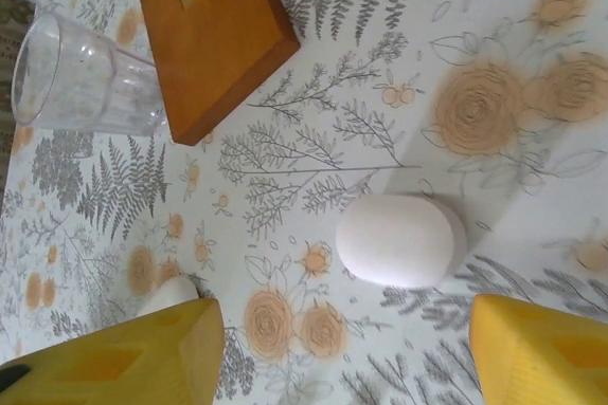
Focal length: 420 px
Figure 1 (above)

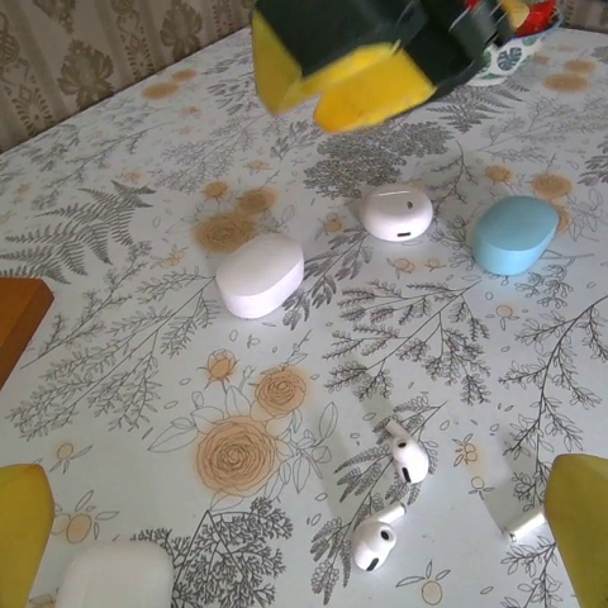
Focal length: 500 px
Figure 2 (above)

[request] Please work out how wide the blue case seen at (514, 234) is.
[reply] about 2.3 inches
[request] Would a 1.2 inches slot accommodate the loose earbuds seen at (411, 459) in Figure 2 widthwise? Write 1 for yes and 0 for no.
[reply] 1
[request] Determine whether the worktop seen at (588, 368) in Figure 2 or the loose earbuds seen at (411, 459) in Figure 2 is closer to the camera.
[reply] the loose earbuds
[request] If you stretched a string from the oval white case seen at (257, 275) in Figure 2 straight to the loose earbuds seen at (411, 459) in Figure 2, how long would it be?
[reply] about 5.2 inches
